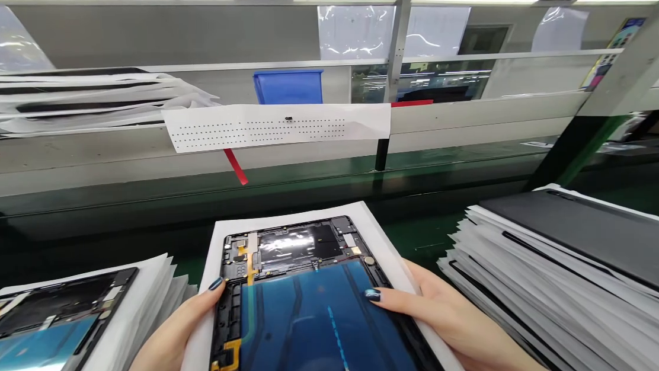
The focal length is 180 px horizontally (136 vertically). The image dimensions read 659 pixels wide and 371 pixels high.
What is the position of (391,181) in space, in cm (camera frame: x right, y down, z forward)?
(37.5, -3.1, 117.1)

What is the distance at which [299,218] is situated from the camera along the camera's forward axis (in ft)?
0.78

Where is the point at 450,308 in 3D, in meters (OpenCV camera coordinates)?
(0.094, 0.128, 0.154)

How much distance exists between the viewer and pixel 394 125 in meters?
0.29

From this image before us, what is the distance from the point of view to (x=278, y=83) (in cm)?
52.4

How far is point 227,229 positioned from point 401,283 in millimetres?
201

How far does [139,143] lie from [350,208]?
13.54 inches

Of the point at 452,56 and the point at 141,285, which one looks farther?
the point at 452,56

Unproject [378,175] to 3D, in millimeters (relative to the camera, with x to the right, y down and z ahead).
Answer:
(305, -82, 1195)

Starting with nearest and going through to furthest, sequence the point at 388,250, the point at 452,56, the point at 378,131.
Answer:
1. the point at 388,250
2. the point at 378,131
3. the point at 452,56

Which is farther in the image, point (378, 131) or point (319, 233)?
point (378, 131)

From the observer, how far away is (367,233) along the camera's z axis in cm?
22.5

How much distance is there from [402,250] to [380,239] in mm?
388

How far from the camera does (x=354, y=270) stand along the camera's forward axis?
19.1 cm

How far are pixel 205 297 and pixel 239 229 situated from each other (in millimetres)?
89

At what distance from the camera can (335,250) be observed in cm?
20.7

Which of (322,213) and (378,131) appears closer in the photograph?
(322,213)

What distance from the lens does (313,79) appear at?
542 millimetres

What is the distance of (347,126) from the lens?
26.8 centimetres

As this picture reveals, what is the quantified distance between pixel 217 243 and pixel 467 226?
439 mm

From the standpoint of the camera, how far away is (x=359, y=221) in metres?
0.24

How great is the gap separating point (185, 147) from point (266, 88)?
44.5 cm

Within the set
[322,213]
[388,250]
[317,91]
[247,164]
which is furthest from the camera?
[247,164]
